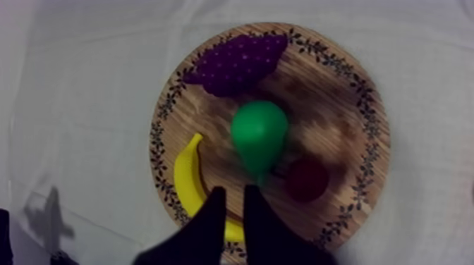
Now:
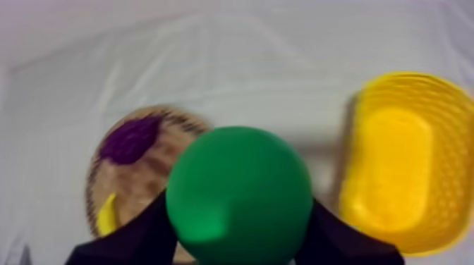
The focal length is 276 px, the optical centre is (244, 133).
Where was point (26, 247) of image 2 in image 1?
[55, 191]
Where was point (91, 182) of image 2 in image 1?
[163, 116]
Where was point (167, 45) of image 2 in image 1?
out of view
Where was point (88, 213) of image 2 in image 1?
[154, 159]
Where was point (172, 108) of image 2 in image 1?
[304, 29]
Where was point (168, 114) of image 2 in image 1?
[297, 36]
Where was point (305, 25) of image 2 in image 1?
out of view
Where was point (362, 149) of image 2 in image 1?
out of view
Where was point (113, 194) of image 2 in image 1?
[198, 135]
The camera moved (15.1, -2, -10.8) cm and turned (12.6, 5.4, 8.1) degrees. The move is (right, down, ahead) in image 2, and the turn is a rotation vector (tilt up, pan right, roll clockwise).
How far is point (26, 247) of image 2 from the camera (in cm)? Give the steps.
In image 1: (55, 191)
Lens distortion: too large to triangulate
Estimated depth ≈ 48.0 cm
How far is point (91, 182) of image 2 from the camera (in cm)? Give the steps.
In image 1: (163, 116)
Lens distortion: too large to triangulate
Estimated depth ≈ 46.1 cm
